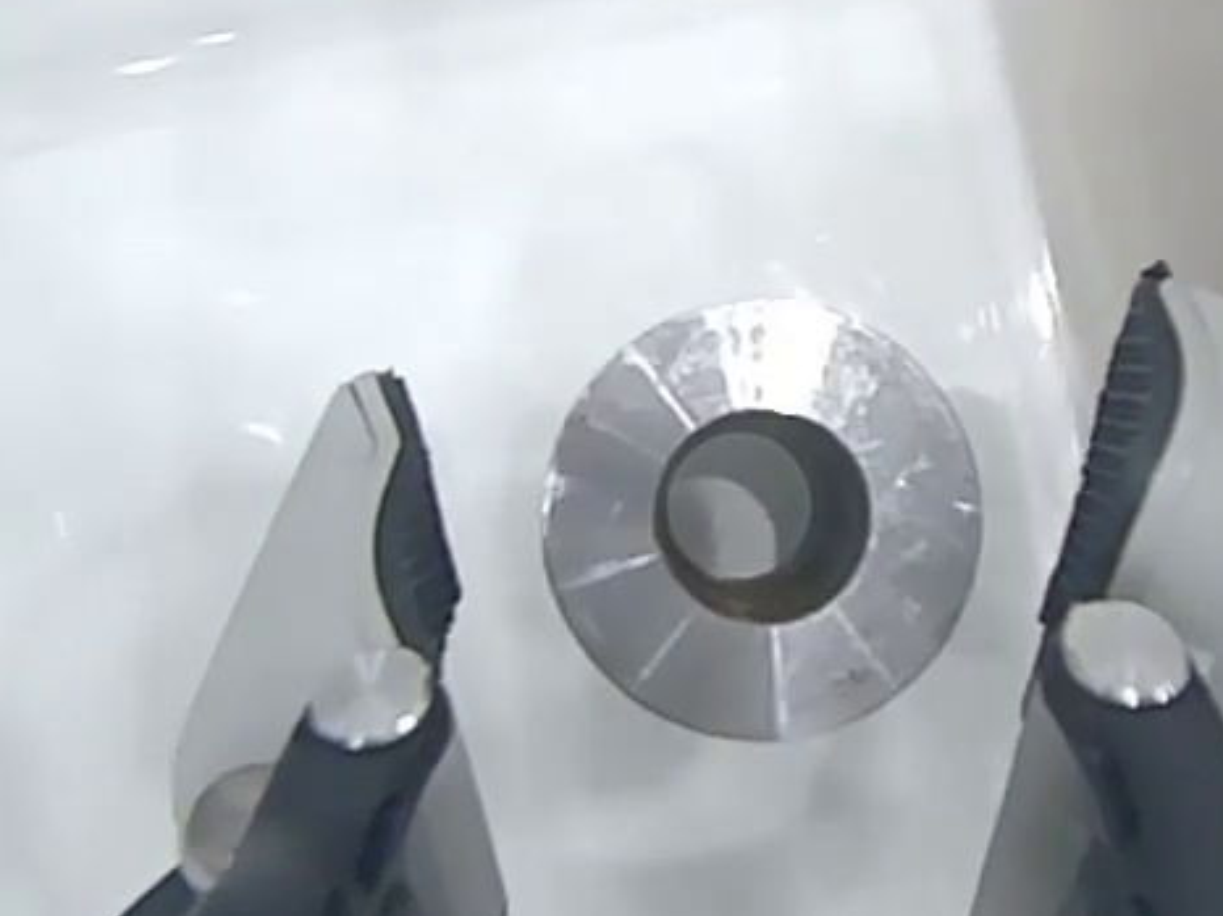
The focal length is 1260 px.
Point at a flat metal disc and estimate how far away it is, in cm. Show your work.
Position in the image: (870, 618)
Edge pixels: (541, 520), (982, 520)
Apparent size = 982 − 541 = 441 px
Physical size ≈ 3.9 cm
Distance = focal length × physical size / apparent size = 1260 × 3.9 / 441 = 11.1 cm
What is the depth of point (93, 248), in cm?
15.8
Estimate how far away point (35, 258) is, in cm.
15.8
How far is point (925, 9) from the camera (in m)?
0.165
